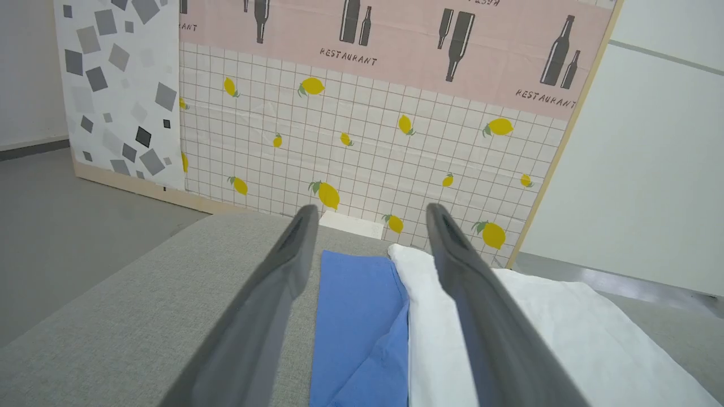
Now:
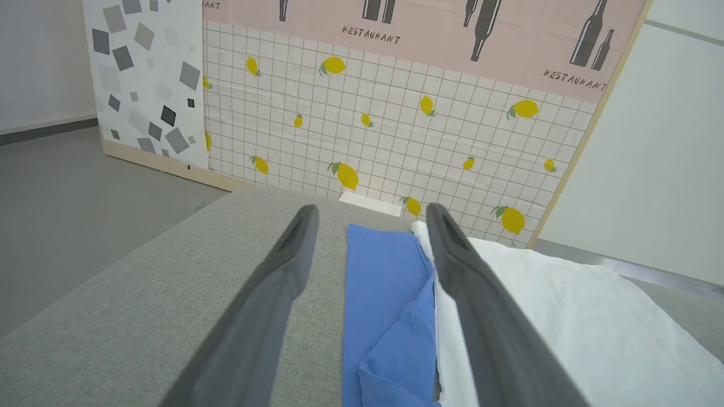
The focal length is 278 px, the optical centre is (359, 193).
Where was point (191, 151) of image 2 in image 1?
[167, 172]
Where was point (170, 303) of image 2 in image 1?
[126, 348]
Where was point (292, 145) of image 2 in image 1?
[271, 165]
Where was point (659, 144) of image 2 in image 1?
[629, 157]
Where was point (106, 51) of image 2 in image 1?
[79, 71]
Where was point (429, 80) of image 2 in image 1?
[406, 100]
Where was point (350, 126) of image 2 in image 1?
[330, 145]
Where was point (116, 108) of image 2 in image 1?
[89, 130]
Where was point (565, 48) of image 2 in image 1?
[535, 68]
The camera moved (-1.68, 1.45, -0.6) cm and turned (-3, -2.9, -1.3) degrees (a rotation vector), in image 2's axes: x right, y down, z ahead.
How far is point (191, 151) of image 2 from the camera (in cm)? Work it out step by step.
In image 1: (167, 172)
Lens distortion: small
With the camera's turn undone = (167, 172) rotated by (3, 2.9, 1.3) degrees = (187, 154)
Parallax in x = 187 - 191 = -4 px, too small to triangulate
Depth by eye ≈ 113.5 cm
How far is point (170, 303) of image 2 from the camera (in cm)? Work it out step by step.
In image 1: (126, 348)
Lens distortion: too large to triangulate
Depth by eye ≈ 25.3 cm
